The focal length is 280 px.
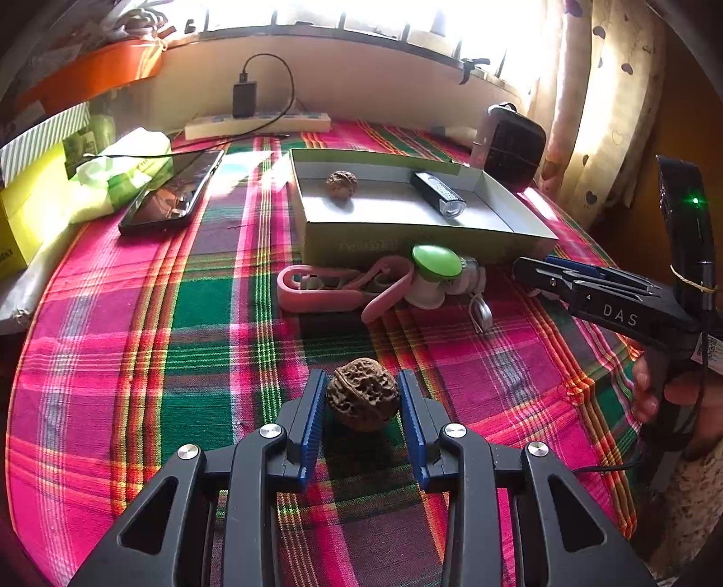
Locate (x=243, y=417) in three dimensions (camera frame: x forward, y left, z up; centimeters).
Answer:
(11.0, 5.3, -5.0)

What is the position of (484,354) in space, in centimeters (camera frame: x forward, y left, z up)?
(15.7, -7.5, -2.9)

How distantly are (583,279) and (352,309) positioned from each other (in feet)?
0.459

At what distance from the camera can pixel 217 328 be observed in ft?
0.448

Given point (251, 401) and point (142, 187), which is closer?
point (251, 401)

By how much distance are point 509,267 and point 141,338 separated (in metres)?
0.285

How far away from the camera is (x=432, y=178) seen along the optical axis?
269 mm

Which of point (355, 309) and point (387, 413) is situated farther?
point (355, 309)

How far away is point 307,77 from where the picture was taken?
41.3cm

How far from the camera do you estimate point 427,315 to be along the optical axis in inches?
6.67

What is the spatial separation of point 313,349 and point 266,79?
22.02 inches

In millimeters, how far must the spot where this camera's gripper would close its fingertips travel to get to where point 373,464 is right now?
41

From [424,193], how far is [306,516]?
28.6 cm

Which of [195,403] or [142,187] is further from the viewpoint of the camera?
[142,187]

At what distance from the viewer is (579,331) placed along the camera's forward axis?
192 millimetres

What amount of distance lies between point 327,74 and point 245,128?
0.741 ft

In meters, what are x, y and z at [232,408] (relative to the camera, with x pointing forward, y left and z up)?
(0.111, 0.058, -0.046)

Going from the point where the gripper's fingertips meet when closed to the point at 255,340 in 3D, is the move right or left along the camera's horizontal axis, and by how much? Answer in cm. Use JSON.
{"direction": "left", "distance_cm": 5.5}

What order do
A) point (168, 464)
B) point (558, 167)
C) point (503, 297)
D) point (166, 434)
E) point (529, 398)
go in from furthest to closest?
1. point (558, 167)
2. point (503, 297)
3. point (529, 398)
4. point (166, 434)
5. point (168, 464)

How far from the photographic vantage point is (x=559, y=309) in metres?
0.205

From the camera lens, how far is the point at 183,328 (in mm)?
132

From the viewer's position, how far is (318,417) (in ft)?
0.298

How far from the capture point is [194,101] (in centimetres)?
36.6

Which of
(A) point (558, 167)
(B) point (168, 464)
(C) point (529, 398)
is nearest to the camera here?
(B) point (168, 464)

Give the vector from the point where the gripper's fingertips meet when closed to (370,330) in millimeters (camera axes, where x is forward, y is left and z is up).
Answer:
(24, -5, 22)

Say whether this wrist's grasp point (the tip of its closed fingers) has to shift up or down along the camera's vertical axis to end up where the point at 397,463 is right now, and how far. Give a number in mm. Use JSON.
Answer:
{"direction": "down", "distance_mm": 35}

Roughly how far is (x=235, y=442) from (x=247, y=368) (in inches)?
1.50
